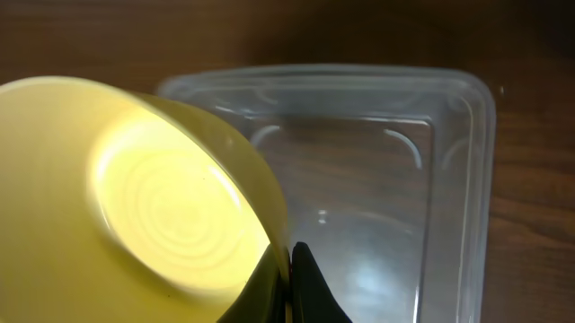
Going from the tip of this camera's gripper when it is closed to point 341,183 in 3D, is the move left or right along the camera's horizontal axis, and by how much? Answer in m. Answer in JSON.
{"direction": "right", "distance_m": 0.048}

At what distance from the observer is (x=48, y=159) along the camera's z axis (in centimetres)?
12.0

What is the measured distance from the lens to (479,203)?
0.211 m

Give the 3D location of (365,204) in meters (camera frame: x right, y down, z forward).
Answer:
(0.065, 0.036, 0.237)

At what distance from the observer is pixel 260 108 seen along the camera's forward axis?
0.268 meters

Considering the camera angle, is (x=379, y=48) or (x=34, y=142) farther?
(x=379, y=48)

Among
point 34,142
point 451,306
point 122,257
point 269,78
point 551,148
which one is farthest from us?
point 269,78

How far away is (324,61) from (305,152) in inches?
3.11

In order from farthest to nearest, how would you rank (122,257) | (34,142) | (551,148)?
1. (551,148)
2. (122,257)
3. (34,142)

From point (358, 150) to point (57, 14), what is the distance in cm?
40.5

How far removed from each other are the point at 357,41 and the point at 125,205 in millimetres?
206

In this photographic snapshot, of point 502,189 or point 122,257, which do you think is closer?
point 122,257

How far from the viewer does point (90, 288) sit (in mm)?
129

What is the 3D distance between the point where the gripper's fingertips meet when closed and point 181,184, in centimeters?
6.0

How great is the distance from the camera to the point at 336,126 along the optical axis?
244 millimetres

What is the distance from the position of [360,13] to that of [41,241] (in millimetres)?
254

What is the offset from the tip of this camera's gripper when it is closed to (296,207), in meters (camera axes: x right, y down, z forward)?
(0.011, 0.007, 0.162)

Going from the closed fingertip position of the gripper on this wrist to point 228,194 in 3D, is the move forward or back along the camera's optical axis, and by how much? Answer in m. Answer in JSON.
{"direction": "forward", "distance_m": 0.026}

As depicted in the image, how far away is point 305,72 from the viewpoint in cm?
25.3

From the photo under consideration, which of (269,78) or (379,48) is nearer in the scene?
(379,48)

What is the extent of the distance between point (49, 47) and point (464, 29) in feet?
1.507

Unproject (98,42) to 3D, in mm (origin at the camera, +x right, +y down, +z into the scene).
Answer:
(-218, -138, 337)

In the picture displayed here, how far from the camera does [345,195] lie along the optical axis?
0.242m

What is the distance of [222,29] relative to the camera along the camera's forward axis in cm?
28.0

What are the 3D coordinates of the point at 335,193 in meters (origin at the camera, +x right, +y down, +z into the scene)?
(0.043, 0.028, 0.245)

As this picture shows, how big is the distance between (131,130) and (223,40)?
18.7 centimetres

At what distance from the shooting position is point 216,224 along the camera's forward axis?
0.414ft
